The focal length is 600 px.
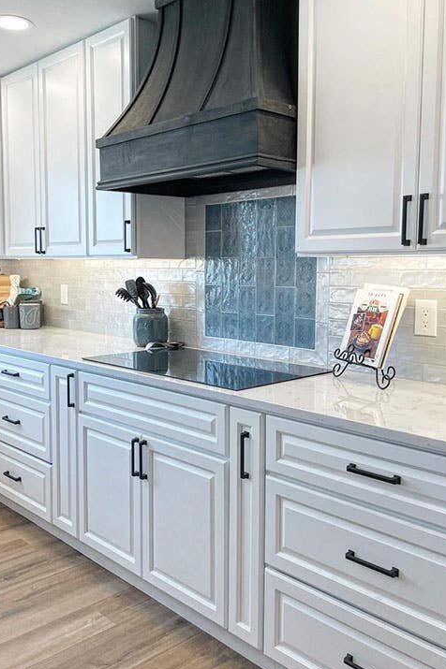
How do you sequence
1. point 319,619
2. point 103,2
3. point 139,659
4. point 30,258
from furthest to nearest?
point 30,258 → point 103,2 → point 139,659 → point 319,619

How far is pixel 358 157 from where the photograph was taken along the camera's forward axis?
1892 mm

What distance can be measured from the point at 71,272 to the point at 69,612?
1976 millimetres

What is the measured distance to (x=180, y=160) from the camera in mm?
2202

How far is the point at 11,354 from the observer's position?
2.94 m

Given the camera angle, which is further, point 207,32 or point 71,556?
point 71,556

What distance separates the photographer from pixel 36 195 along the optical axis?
3.33m

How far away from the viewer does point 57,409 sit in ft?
8.79

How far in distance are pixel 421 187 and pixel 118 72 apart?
1627mm

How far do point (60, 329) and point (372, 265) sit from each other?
2.12 meters

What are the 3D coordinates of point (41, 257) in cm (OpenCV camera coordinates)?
(-103, -44, 338)

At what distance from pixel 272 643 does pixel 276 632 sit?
42 mm

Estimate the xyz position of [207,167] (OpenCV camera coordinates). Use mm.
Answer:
(-55, -593, 2125)

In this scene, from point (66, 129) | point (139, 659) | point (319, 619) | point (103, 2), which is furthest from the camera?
point (66, 129)

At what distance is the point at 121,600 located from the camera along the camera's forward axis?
7.81ft

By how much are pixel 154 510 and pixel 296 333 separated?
89 centimetres

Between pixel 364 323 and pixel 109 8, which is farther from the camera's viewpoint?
pixel 109 8

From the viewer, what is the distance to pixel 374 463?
157 centimetres

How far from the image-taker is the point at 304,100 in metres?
2.01

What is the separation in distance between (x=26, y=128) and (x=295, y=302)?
1.94 m

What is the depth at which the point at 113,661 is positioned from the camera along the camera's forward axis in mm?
2037

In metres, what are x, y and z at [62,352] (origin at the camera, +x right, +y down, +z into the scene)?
(-0.74, 0.08, 2.77)

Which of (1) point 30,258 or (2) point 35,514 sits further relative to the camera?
(1) point 30,258
